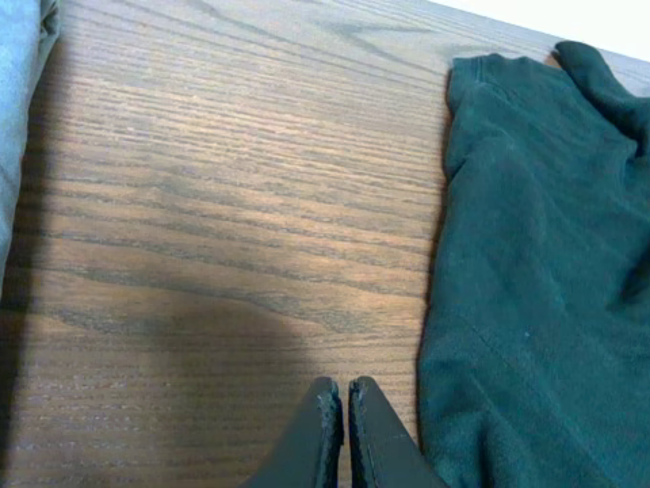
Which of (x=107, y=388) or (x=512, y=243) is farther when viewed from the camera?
(x=512, y=243)

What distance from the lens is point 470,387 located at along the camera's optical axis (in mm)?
175

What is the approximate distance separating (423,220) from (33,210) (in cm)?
17.5

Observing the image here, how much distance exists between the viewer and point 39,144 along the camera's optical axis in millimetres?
195

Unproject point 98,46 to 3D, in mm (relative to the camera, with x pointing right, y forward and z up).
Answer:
(-123, 244, 107)

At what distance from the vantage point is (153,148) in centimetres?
21.2

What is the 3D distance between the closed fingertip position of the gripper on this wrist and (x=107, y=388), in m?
0.091

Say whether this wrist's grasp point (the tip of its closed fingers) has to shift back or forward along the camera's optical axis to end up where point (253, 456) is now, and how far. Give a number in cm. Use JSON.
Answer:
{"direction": "forward", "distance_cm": 5.0}

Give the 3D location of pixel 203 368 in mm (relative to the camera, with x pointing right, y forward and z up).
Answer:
(-43, 157, -44)

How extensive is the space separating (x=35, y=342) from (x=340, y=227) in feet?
0.421

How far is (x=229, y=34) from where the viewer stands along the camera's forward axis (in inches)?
11.28

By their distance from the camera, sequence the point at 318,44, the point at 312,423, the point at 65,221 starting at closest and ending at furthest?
the point at 312,423
the point at 65,221
the point at 318,44

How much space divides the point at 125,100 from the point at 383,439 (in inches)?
8.61

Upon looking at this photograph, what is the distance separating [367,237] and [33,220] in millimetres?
139

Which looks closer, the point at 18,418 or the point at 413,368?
the point at 18,418

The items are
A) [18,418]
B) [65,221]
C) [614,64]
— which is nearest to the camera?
[18,418]

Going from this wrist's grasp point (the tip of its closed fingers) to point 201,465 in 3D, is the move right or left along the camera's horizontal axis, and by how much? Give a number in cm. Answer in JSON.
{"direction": "left", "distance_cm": 4.3}

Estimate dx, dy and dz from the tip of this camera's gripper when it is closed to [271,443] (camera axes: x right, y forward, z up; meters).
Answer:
(-0.022, 0.053, -0.033)

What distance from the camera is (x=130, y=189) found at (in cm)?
19.4

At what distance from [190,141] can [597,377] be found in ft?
0.740

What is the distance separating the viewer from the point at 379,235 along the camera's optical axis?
8.57 inches

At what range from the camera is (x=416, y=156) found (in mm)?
264

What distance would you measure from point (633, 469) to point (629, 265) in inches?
5.00

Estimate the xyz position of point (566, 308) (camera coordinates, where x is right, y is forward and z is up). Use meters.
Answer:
(0.124, 0.219, -0.033)

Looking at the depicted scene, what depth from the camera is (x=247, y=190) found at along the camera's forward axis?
0.212m

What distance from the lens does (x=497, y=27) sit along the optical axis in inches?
16.91

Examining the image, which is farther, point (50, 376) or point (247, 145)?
point (247, 145)
